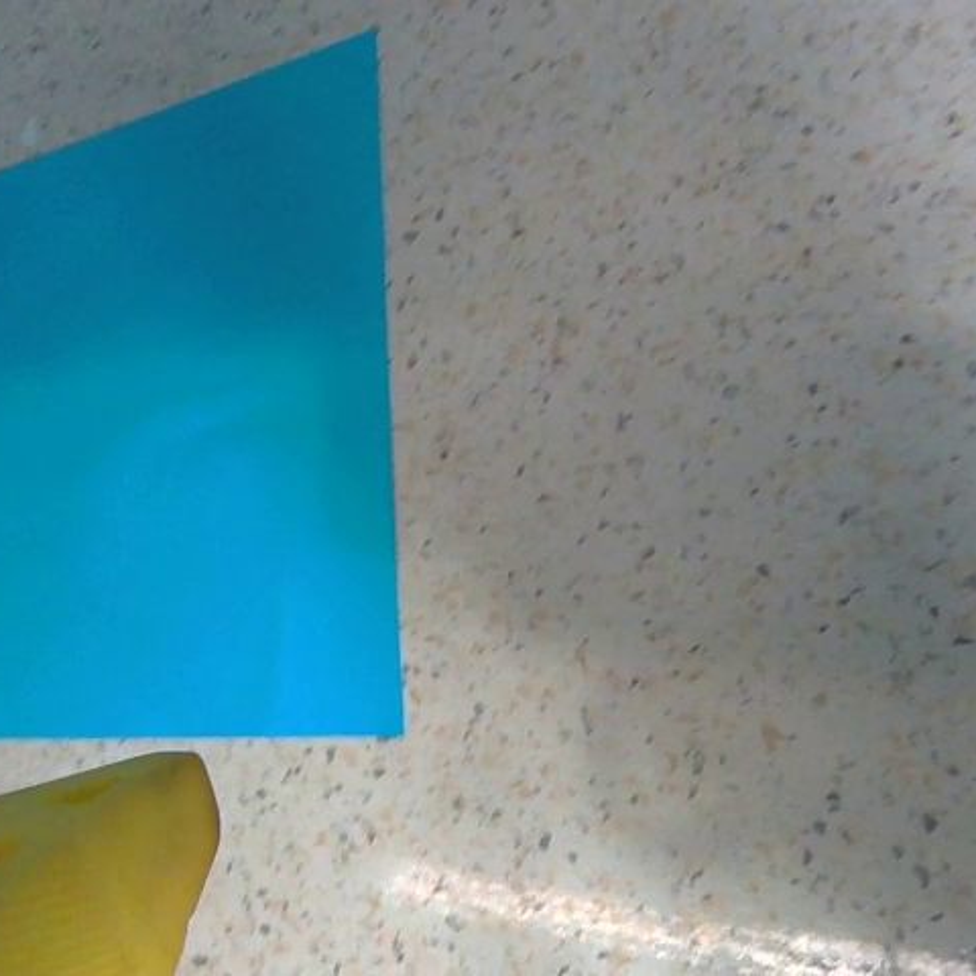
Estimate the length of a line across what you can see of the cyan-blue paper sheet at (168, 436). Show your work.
Real size: about 19.2 cm
Edges: (166, 112), (170, 734)
Size in pixels = sqrt((170 - 166)^2 + (734 - 112)^2) = 622 px
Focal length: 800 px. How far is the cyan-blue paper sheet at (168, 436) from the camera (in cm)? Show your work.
Depth = focal length * real size / size in pixels = 800 * 19.2 / 622 = 24.7 cm
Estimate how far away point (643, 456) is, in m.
0.182
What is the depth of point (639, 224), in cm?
18.9
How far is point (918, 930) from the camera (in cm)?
15.3
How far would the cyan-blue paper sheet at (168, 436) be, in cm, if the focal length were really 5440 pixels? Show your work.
Depth = focal length * real size / size in pixels = 5440 * 19.2 / 622 = 167.9 cm
